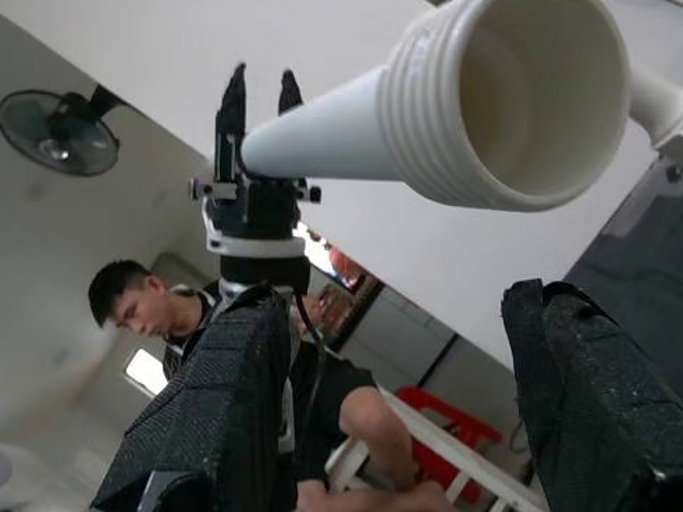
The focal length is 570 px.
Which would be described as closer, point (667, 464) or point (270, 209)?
point (667, 464)

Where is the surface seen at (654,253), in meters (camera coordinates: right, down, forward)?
(0.250, -0.001, 0.449)

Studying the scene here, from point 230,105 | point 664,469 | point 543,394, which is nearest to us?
point 664,469

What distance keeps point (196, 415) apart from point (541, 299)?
54 mm

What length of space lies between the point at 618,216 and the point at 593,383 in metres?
0.588

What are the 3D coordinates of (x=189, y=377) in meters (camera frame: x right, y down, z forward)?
(-0.019, 0.016, 0.072)

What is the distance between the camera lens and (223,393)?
0.069m

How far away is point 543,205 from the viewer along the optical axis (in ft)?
0.336

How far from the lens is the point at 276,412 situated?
0.088 m

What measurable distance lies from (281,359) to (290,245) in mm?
268

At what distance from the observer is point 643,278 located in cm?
44.0

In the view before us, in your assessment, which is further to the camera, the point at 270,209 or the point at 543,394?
the point at 270,209

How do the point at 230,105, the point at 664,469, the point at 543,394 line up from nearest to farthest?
the point at 664,469
the point at 543,394
the point at 230,105

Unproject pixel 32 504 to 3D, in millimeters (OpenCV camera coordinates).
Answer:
(-156, 125, 288)

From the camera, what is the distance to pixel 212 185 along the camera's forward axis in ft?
1.117

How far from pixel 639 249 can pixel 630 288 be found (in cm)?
5.4

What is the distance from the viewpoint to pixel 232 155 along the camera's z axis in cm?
34.0

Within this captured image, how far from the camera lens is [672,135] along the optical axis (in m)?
0.439

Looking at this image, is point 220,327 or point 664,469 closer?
point 664,469

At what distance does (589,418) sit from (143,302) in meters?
1.290

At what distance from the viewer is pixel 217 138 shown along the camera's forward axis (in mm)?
345

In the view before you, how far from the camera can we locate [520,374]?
0.298ft
